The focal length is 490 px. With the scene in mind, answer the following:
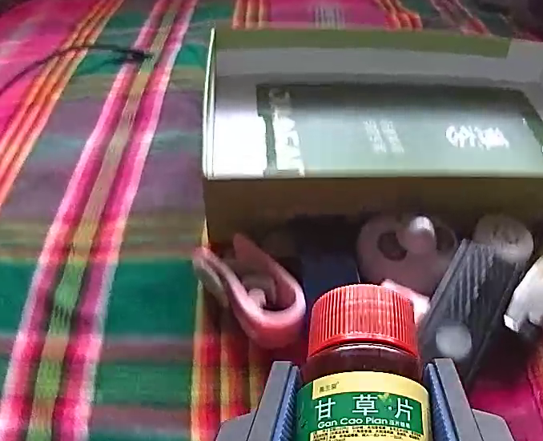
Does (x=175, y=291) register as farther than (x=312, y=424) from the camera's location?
Yes

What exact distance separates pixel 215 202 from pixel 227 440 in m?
0.119

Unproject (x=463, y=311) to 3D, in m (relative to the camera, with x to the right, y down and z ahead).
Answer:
(0.066, 0.032, 0.161)

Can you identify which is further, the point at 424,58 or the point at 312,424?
the point at 424,58

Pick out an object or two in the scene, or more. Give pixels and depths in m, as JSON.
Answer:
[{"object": "red medicine bottle", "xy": [365, 424], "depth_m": 0.088}, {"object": "box", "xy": [400, 127], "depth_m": 0.275}]

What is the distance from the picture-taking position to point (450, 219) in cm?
21.1

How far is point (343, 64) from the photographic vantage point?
310 millimetres

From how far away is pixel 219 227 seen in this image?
0.206m

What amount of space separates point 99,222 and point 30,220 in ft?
0.129

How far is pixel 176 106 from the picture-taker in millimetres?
288

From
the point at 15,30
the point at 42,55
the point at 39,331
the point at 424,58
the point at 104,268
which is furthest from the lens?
the point at 15,30

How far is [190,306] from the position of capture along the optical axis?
0.191 meters

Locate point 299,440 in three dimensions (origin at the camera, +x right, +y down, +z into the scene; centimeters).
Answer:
(0.5, 4.5, 9.4)

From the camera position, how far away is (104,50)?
0.345m

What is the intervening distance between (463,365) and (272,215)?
9.6cm

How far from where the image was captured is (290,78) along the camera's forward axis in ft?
1.017

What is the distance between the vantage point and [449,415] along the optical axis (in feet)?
0.285

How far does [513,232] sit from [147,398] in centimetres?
16.3
